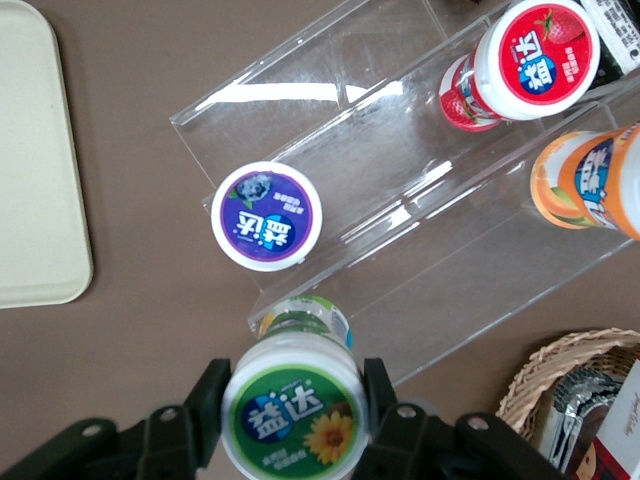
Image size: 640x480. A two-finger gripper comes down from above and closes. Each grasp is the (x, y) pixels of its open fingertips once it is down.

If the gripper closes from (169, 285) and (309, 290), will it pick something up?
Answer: No

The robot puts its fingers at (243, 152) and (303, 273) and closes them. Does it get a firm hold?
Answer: Yes

